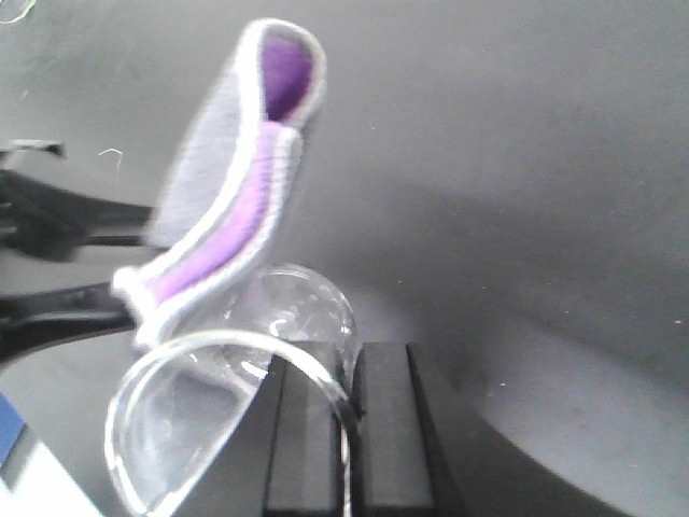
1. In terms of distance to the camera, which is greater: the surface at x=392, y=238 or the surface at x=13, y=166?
surface at x=392, y=238
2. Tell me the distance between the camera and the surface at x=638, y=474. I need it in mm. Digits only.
244
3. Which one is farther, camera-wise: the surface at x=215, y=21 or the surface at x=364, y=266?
surface at x=215, y=21
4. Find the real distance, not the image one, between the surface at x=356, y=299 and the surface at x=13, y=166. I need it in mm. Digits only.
218
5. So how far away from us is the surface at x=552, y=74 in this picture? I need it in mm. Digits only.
338
